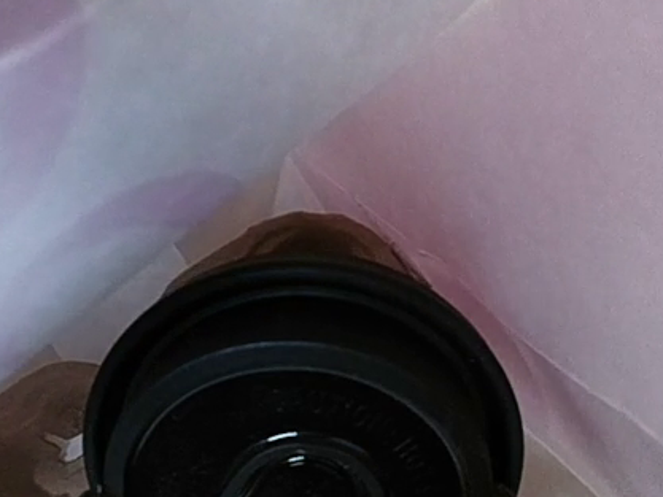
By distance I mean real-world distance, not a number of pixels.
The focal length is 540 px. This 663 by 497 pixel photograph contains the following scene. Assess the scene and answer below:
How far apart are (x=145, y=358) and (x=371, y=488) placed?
0.044 m

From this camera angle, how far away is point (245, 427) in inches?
3.17

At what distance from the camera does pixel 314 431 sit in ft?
0.265

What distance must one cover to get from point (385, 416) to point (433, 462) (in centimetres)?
1.2

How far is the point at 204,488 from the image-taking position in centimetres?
8.1

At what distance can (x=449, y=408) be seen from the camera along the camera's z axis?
81 mm

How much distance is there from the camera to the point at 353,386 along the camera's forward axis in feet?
0.262

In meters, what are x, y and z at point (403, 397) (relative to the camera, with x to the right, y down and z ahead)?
(0.011, 0.023, 0.080)

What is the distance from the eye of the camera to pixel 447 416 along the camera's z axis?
0.081 m

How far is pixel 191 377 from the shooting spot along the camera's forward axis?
0.078 metres

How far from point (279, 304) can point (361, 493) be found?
0.034 metres

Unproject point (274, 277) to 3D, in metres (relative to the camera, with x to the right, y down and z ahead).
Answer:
(-0.009, 0.005, 0.087)

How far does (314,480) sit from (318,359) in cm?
2.1

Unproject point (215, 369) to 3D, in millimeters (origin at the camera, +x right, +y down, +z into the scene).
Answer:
(-17, 18, 79)

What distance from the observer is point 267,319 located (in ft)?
0.272

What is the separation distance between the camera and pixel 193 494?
0.081 metres
